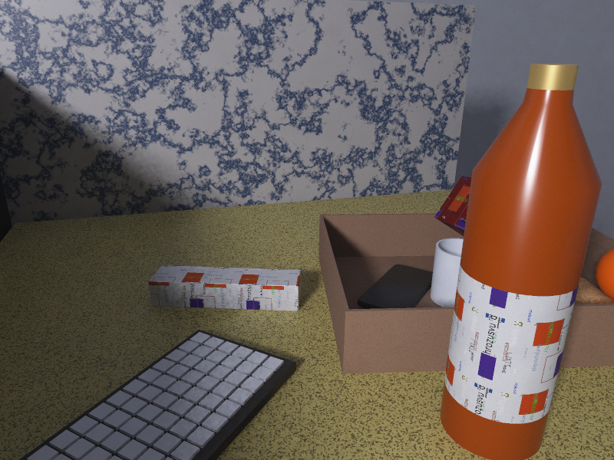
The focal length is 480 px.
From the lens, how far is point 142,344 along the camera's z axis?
55.3 centimetres

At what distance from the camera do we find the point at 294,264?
2.499 feet

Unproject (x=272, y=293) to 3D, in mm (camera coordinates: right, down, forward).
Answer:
(-44, 81, 619)

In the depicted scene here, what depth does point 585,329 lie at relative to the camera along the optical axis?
19.92 inches

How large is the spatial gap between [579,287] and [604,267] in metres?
0.051

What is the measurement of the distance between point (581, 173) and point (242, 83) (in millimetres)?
762

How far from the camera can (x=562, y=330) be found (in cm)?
36.6

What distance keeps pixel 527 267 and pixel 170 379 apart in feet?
1.104

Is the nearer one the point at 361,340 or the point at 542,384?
the point at 542,384

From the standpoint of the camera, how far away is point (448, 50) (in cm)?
106.9

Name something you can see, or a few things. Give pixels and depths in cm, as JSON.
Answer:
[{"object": "phone", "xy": [397, 288], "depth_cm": 66.6}, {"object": "box", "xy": [226, 287], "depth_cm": 62.0}, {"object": "bottle", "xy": [519, 272], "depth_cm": 34.4}]

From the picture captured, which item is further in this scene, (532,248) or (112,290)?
(112,290)

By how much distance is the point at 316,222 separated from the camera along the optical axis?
94.7 centimetres

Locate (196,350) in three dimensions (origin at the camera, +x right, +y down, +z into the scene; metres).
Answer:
(-0.118, 0.129, 0.514)

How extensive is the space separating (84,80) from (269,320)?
60.3 centimetres

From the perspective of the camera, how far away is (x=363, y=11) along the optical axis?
98.8cm

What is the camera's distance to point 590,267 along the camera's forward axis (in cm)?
71.6

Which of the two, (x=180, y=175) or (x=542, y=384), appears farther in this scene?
(x=180, y=175)
